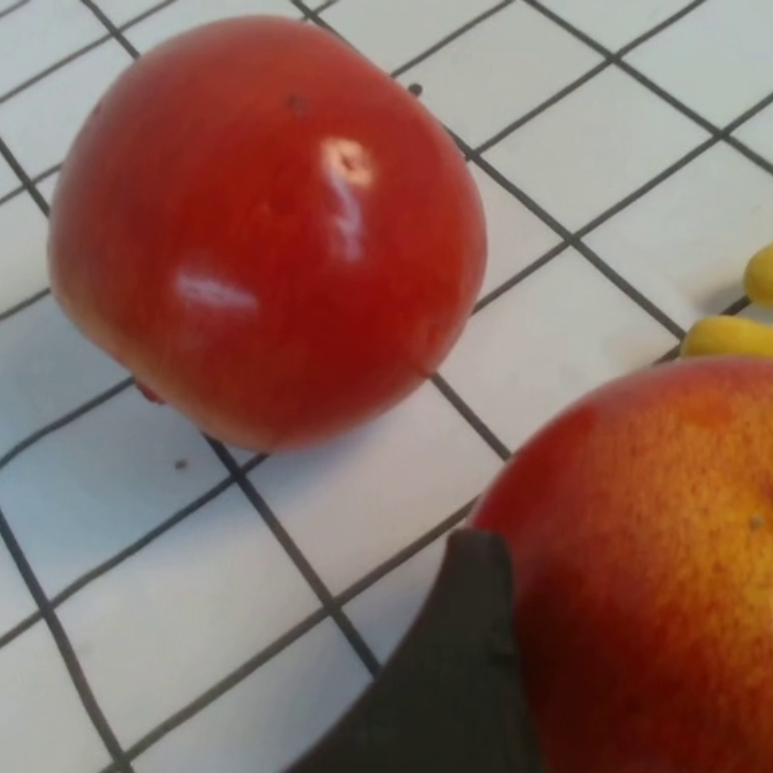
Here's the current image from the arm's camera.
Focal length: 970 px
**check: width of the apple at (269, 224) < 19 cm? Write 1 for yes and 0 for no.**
1

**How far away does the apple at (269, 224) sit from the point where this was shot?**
about 0.159 m

